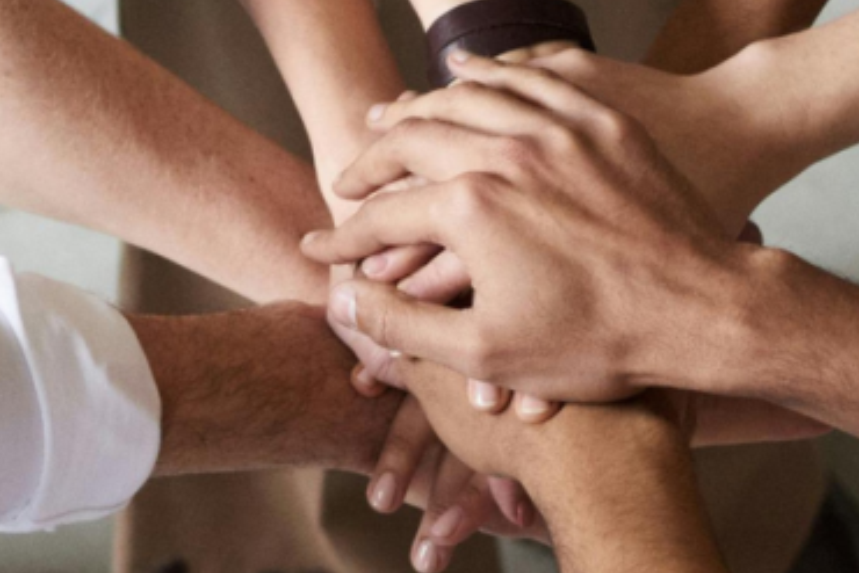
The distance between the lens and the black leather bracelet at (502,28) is 111.4 centimeters.
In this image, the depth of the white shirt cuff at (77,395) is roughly 99.8 centimeters.
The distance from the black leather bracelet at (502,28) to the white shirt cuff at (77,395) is 26.2 centimeters.
